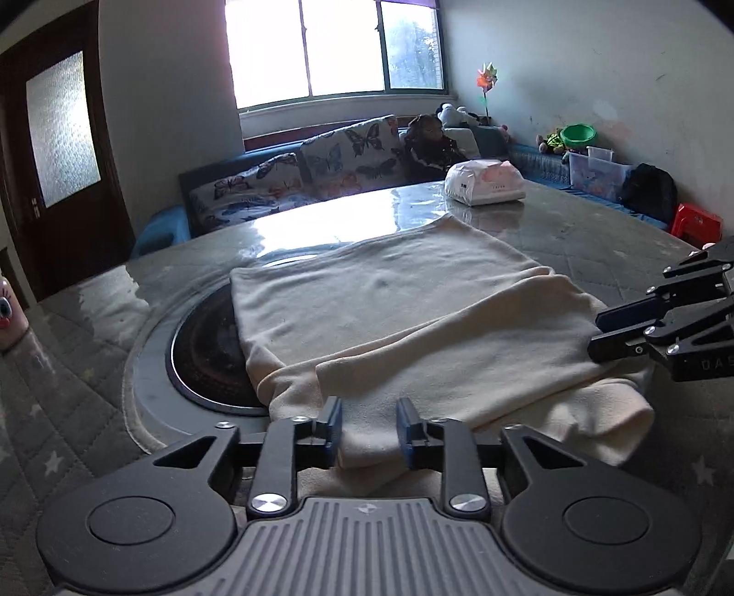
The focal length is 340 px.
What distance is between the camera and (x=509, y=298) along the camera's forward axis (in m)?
0.238

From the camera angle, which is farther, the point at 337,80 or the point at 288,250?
the point at 337,80

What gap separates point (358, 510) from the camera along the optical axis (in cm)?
5.9

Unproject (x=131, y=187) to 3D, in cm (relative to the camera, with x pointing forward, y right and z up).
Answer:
(148.9, -135.9, 77.1)

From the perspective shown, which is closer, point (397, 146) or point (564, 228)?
point (564, 228)

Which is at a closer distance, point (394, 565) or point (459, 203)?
point (394, 565)

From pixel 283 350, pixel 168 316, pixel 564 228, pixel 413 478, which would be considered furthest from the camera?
pixel 564 228

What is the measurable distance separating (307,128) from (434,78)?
160.0cm

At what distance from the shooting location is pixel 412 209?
521mm

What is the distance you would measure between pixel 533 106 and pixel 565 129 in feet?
1.571

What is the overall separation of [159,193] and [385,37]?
238.2 cm

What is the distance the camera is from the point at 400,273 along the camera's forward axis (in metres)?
0.335

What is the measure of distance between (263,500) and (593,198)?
2228 millimetres

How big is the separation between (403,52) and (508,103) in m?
1.111

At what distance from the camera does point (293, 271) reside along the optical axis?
0.365m

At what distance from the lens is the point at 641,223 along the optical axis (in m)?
0.440

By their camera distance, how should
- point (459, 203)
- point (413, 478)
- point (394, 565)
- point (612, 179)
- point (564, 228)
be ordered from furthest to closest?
1. point (612, 179)
2. point (459, 203)
3. point (564, 228)
4. point (413, 478)
5. point (394, 565)

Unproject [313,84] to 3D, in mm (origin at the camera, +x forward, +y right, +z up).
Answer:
(2296, -464, 1974)

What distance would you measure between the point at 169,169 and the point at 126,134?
0.375 m

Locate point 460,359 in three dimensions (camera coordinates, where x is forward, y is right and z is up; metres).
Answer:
(0.207, 0.057, -0.023)

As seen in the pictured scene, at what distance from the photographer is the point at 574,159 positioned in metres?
1.710

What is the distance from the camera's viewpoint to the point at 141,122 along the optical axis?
1347mm

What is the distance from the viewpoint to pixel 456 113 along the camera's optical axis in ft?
6.958
